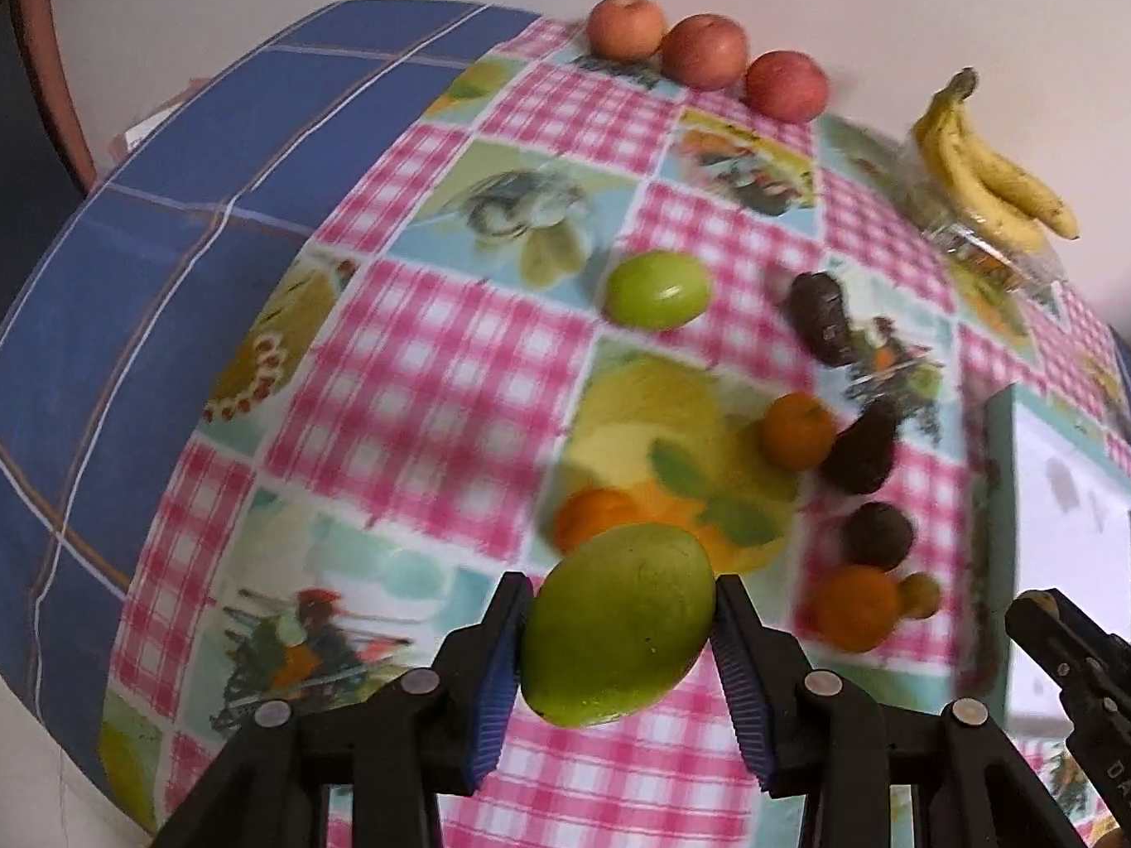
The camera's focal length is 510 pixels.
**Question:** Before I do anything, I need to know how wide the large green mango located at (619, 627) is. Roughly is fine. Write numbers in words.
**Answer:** Thirty-seven millimetres.

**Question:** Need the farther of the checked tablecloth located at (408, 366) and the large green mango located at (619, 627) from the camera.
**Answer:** The checked tablecloth.

